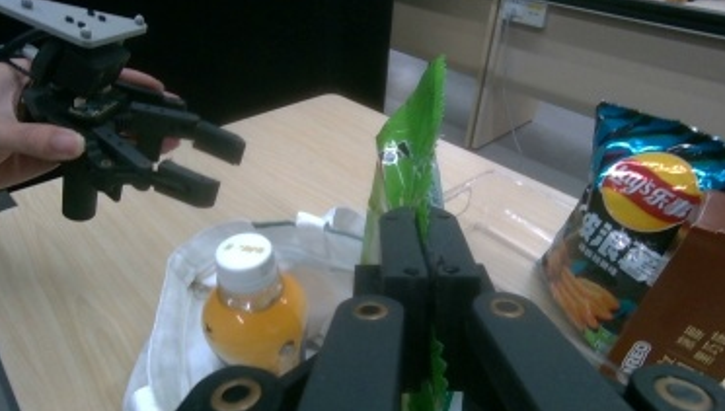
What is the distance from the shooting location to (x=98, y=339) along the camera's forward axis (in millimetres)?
371

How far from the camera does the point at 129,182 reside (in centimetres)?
28.2

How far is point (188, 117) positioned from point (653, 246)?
35.8 cm

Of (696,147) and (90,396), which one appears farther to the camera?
(90,396)

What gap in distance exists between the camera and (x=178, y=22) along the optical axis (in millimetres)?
1233

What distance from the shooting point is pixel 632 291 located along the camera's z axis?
0.297m

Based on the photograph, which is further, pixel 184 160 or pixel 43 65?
pixel 184 160

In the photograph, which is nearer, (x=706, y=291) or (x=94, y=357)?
(x=706, y=291)

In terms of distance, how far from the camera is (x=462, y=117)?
87.83 inches

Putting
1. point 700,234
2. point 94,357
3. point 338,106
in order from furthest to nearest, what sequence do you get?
point 338,106 > point 94,357 > point 700,234

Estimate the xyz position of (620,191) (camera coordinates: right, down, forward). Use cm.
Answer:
(18.6, -1.0, 29.9)

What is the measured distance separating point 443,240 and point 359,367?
40 mm

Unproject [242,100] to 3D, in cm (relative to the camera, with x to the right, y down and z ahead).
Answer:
(-42.0, -37.0, 151.1)

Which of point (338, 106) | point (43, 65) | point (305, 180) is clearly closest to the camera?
point (43, 65)

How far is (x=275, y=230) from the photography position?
0.320 metres

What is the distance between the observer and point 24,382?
1.112ft

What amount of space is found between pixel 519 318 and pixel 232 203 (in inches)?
19.86

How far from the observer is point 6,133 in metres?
0.261

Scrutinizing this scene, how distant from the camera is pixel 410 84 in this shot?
2571mm

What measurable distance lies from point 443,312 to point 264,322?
0.556 ft

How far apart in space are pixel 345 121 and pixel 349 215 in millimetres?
372

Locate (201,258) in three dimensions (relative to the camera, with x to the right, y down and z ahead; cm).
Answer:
(-12.3, 4.0, 32.7)

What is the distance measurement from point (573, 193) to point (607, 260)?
60.41 inches
